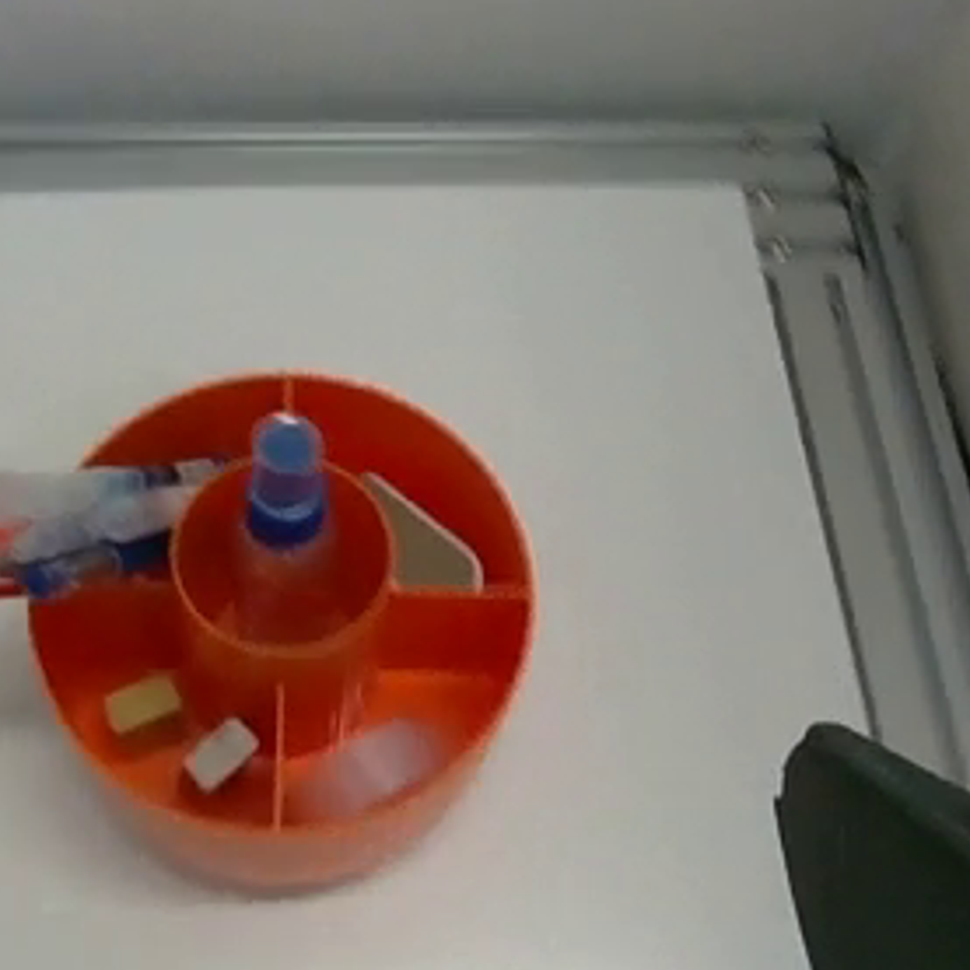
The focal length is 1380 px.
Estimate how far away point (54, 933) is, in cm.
44.6
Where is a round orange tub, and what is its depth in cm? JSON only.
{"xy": [407, 688], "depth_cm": 42.2}
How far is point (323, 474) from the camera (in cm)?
38.3
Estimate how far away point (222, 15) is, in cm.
58.4
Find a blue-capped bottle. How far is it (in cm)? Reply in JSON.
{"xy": [288, 600], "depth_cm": 39.4}
